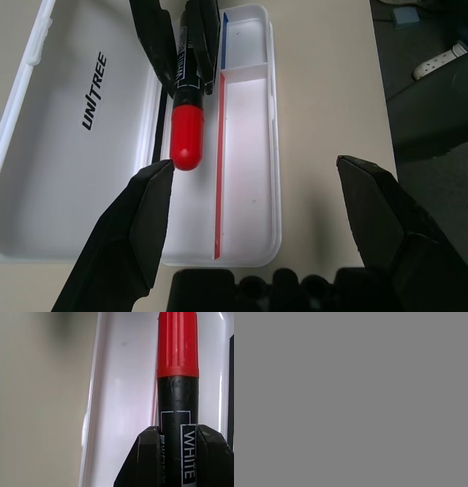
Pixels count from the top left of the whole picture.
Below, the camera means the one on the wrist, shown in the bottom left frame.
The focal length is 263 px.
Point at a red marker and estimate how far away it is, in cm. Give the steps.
Position in the image: (177, 340)
Edges: (159, 422), (197, 422)
Apparent size = 197 − 159 = 38 px
Real size ≈ 1.6 cm
Distance from the camera = focal length × real size / apparent size = 263 × 1.6 / 38 = 11.1 cm
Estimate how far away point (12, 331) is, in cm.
15.9
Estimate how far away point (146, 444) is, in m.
0.102
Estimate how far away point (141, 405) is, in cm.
15.9
